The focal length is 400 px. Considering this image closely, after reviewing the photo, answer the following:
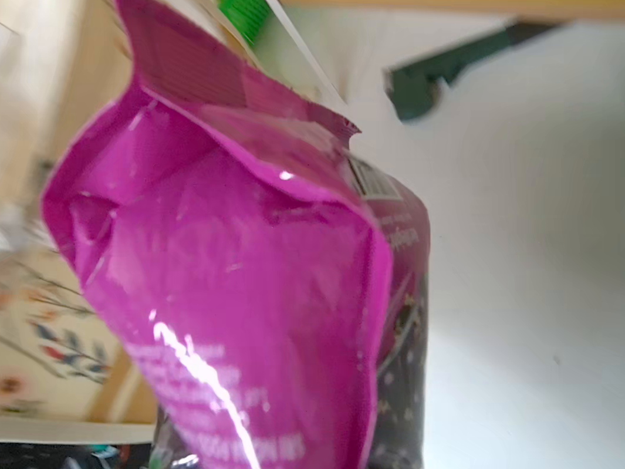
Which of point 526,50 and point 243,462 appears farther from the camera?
point 526,50

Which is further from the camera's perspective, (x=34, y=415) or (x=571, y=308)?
(x=571, y=308)

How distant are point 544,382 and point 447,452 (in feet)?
0.283

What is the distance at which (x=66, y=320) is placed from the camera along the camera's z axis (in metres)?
0.249

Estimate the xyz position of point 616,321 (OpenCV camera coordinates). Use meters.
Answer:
(0.210, 0.055, 0.288)

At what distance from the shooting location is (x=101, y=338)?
270 mm

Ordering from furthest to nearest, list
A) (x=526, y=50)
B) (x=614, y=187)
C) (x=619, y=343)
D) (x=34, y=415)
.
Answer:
1. (x=526, y=50)
2. (x=614, y=187)
3. (x=619, y=343)
4. (x=34, y=415)

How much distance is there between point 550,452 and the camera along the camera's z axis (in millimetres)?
288

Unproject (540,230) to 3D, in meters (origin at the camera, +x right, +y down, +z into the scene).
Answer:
(0.181, -0.004, 0.323)

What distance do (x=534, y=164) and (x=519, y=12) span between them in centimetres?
15.8

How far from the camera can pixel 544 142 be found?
0.337 metres

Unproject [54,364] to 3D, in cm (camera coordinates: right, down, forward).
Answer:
(-16.5, 7.7, 25.2)

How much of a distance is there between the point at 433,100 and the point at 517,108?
76mm

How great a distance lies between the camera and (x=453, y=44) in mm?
399

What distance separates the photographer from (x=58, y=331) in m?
0.247

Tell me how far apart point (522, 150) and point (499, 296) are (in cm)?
11.9

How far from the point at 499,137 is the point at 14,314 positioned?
38.5 centimetres

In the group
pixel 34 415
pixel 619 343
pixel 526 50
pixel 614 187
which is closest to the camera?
pixel 34 415

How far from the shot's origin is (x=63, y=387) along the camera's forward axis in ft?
0.857

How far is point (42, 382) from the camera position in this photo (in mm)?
250

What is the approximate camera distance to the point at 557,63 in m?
0.347

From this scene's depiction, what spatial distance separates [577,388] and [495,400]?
0.054 metres
